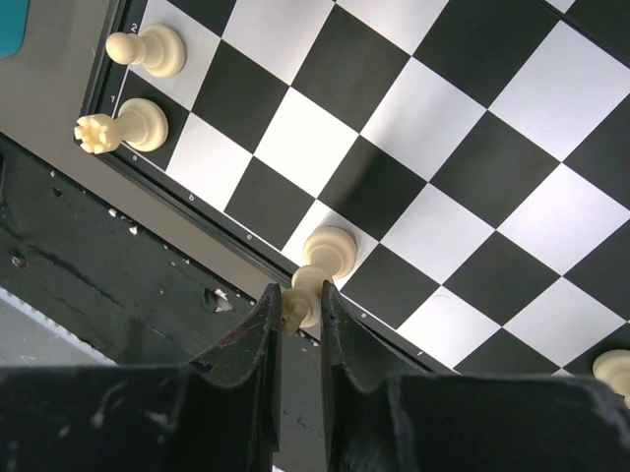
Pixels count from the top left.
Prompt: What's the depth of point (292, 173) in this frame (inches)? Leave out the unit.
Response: 7.0

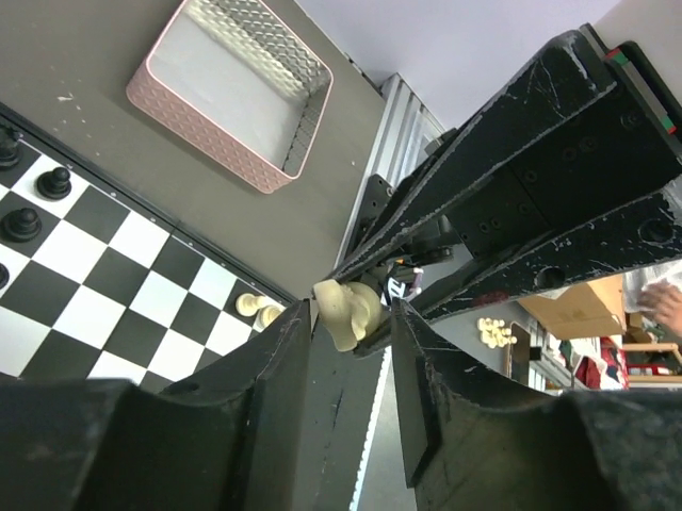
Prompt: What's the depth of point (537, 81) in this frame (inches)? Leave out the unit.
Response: 4.8

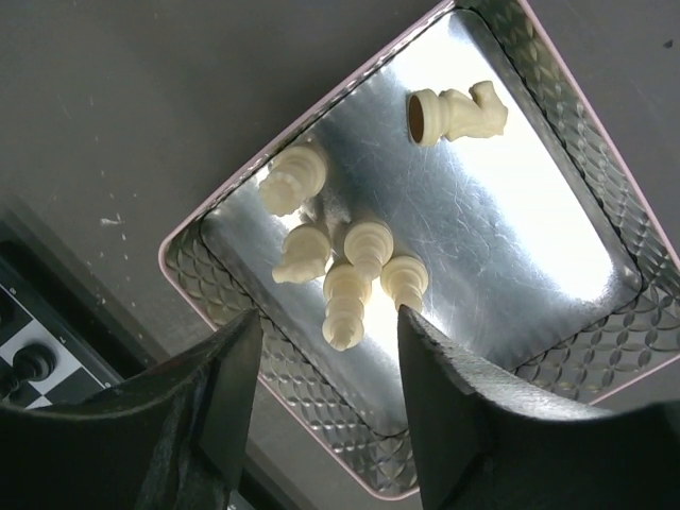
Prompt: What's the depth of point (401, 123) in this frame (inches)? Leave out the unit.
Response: 7.6

